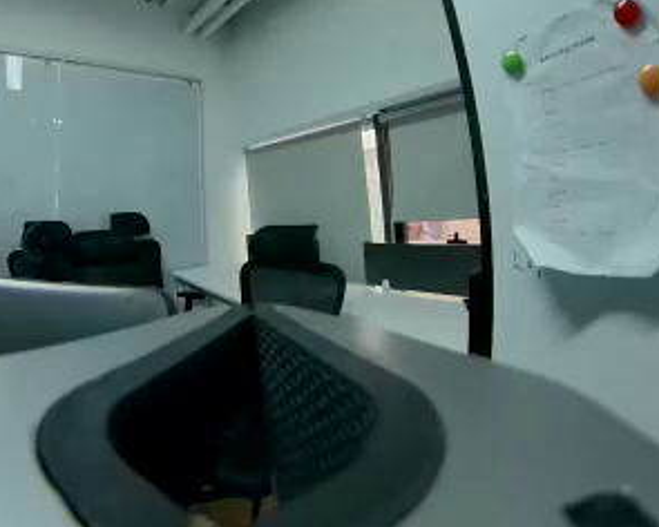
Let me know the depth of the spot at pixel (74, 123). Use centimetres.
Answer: 170.9 centimetres.
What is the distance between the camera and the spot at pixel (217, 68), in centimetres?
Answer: 234.0 centimetres.
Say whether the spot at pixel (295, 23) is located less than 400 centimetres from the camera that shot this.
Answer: Yes.
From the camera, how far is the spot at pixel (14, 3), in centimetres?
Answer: 114.3 centimetres.
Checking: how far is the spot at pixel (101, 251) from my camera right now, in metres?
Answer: 1.786 metres.
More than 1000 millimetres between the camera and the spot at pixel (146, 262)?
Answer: Yes.
